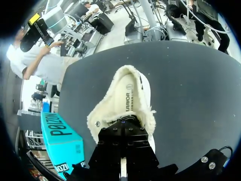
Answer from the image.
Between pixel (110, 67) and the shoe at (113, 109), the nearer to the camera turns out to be the shoe at (113, 109).
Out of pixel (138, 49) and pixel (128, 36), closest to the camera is pixel (138, 49).
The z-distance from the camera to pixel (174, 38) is 56 centimeters.
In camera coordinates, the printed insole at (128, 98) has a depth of 16 centimeters.
